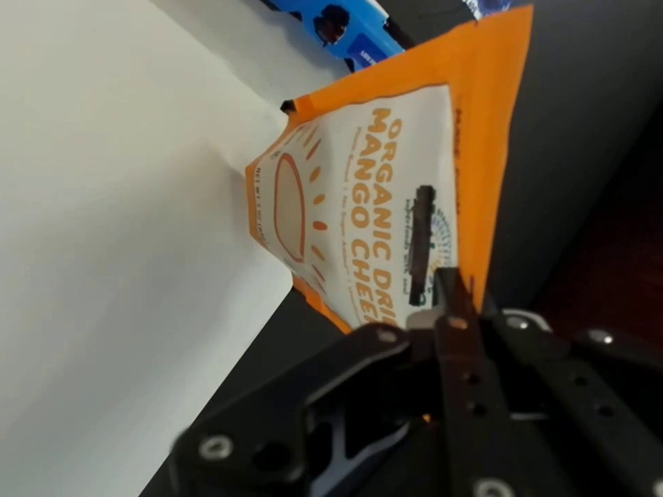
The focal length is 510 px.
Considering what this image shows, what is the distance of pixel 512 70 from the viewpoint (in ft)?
0.457

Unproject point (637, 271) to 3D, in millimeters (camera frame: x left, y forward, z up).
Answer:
(-455, 723, -34)

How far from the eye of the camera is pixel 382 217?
0.198m

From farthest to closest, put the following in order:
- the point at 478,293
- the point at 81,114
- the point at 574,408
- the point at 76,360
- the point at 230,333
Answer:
the point at 230,333
the point at 76,360
the point at 81,114
the point at 478,293
the point at 574,408

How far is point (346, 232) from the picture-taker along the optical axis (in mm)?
219

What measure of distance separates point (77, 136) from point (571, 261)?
2.377 feet

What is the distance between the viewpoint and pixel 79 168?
12.54 inches

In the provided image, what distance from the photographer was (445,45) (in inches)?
6.28

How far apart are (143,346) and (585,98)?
0.679 meters

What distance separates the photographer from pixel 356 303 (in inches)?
8.71

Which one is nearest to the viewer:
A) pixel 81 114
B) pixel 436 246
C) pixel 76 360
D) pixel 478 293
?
pixel 478 293

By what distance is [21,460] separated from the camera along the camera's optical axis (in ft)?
1.110

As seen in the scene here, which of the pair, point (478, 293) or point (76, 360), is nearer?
point (478, 293)

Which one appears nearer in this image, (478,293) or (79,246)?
(478,293)

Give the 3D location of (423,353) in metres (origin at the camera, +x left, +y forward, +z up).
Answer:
(-0.022, 0.121, -0.026)

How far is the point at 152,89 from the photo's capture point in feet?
1.075

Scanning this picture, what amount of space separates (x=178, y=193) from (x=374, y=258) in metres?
0.190

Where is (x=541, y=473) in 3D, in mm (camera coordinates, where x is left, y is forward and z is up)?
(-34, 80, -37)

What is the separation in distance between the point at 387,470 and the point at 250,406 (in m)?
0.029

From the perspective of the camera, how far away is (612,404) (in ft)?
0.284

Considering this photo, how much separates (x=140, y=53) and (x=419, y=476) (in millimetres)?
315

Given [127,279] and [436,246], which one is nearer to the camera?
[436,246]

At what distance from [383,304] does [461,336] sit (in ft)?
0.285
